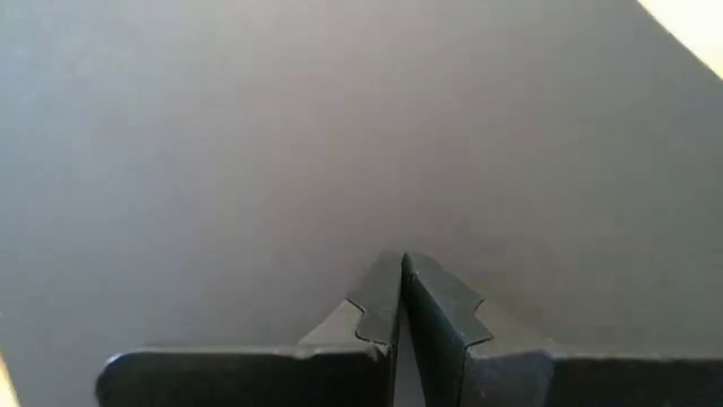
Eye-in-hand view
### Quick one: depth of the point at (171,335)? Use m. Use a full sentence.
From the viewpoint of this photo, the point at (171,335) is 0.116 m away.

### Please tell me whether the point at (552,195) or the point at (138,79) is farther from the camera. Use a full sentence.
Ranking the point at (552,195) and the point at (138,79) by depth, the farther comes out as the point at (138,79).

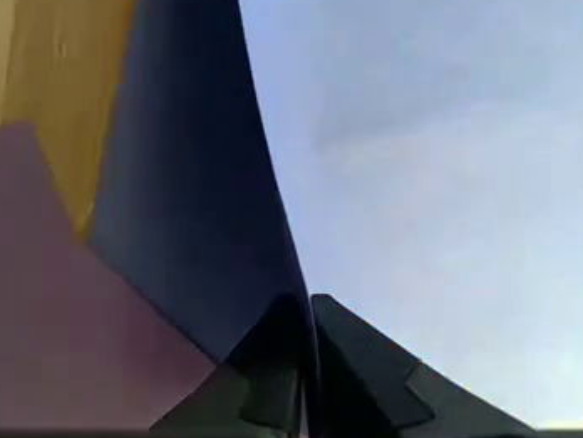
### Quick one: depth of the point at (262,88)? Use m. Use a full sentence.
From the viewpoint of this photo, the point at (262,88) is 0.130 m away.

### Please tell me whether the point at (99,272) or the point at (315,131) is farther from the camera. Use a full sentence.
Ranking the point at (99,272) and the point at (315,131) by depth, the farther comes out as the point at (315,131).

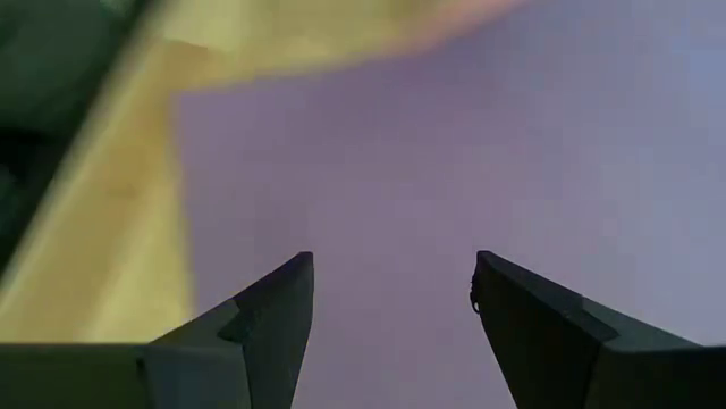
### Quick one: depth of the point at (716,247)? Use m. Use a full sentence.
From the viewpoint of this photo, the point at (716,247) is 0.152 m away.

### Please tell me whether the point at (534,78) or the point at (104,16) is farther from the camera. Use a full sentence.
Ranking the point at (534,78) and the point at (104,16) by depth, the farther comes out as the point at (104,16).

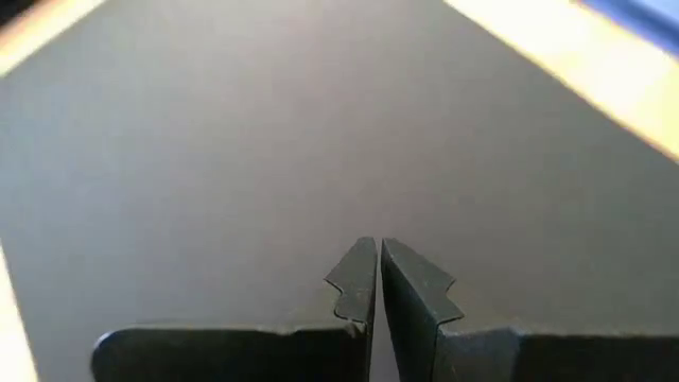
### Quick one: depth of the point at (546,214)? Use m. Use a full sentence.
From the viewpoint of this photo, the point at (546,214) is 0.125 m away.

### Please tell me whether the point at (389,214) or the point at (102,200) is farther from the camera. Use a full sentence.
Ranking the point at (389,214) and the point at (102,200) by depth, the farther comes out as the point at (102,200).

